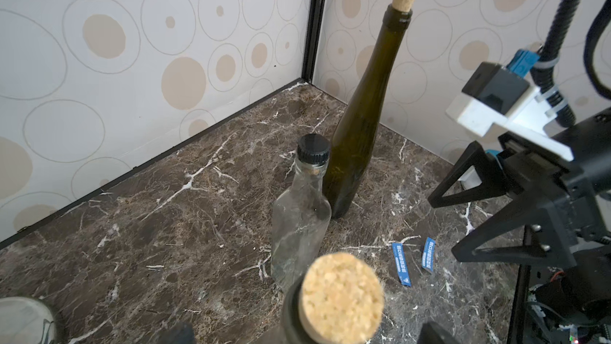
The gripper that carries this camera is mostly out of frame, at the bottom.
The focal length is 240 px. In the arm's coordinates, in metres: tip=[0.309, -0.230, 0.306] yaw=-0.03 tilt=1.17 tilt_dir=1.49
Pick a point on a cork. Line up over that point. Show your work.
Cork: at (341, 295)
Where the gripper would land: (306, 334)
Gap right in the image ~ 0.005 m
Gap up in the image ~ -0.001 m
Image right, in the arm's axes = (cos(yaw), sin(yaw)) = (cos(-0.03), sin(-0.03)) = (1.000, -0.030)
Image up, in the arm's axes = (-sin(yaw), cos(yaw)) = (0.030, 1.000)
Move = gap right * image right + gap up * image up = 0.005 * (1.000, -0.030) + (-0.001) * (0.030, 1.000) = (0.005, -0.001) m
Target = tip + move = (0.309, -0.230) + (0.005, -0.001) = (0.314, -0.231) m
Length of the move = sqrt(0.005**2 + (-0.001)**2) = 0.005 m
Lined up before moving (within 0.02 m)? 0.005 < 0.02, so yes
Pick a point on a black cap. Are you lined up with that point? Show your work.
Black cap: at (312, 146)
Where the gripper would land: (306, 334)
Gap right in the image ~ 0.010 m
Gap up in the image ~ 0.137 m
Image right, in the arm's axes = (cos(yaw), sin(yaw)) = (cos(-0.03), sin(-0.03)) = (1.000, -0.030)
Image up, in the arm's axes = (-sin(yaw), cos(yaw)) = (0.030, 1.000)
Move = gap right * image right + gap up * image up = 0.010 * (1.000, -0.030) + 0.137 * (0.030, 1.000) = (0.014, 0.137) m
Target = tip + move = (0.309, -0.230) + (0.014, 0.137) = (0.323, -0.093) m
Length of the move = sqrt(0.014**2 + 0.137**2) = 0.138 m
Lined up (within 0.02 m)? 0.138 >= 0.02, so no
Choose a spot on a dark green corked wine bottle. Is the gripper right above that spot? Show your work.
Dark green corked wine bottle: at (356, 131)
Where the gripper would land: (306, 334)
Gap right in the image ~ 0.086 m
Gap up in the image ~ 0.269 m
Image right, in the arm's axes = (cos(yaw), sin(yaw)) = (cos(-0.03), sin(-0.03)) = (1.000, -0.030)
Image up, in the arm's axes = (-sin(yaw), cos(yaw)) = (0.030, 1.000)
Move = gap right * image right + gap up * image up = 0.086 * (1.000, -0.030) + 0.269 * (0.030, 1.000) = (0.094, 0.266) m
Target = tip + move = (0.309, -0.230) + (0.094, 0.266) = (0.403, 0.036) m
Length of the move = sqrt(0.094**2 + 0.266**2) = 0.282 m
Lined up (within 0.02 m)? 0.282 >= 0.02, so no
